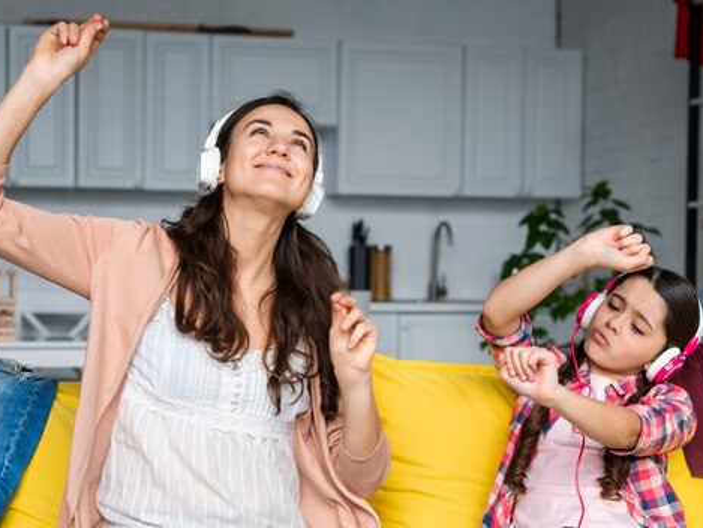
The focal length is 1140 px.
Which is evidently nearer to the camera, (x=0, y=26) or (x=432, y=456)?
(x=432, y=456)

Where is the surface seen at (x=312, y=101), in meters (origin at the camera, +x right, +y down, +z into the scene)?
(-0.21, -0.87, 6.10)

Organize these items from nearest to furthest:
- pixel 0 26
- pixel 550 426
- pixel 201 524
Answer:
pixel 201 524
pixel 550 426
pixel 0 26

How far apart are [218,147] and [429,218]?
4626mm

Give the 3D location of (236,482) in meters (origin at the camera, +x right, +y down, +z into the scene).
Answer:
(-0.19, 0.36, 1.89)

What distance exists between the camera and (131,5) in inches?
252

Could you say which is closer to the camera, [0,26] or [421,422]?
[421,422]

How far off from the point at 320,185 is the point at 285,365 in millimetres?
348

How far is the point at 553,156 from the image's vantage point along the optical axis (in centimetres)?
638

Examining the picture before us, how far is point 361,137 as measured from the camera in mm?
6180

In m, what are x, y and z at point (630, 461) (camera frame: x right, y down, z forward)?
(0.53, 0.37, 2.15)

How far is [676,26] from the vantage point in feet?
15.9

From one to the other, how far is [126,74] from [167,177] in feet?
1.87

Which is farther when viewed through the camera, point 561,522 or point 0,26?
point 0,26

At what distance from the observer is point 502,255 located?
6748 millimetres

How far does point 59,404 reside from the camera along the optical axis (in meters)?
2.26

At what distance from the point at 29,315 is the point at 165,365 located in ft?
11.3

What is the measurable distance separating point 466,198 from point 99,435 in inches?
194

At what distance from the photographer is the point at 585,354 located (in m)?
2.26

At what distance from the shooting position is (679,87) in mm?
5339

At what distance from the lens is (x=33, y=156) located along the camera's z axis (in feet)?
19.3

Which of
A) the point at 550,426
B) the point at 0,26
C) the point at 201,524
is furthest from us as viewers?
the point at 0,26

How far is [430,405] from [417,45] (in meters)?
4.09
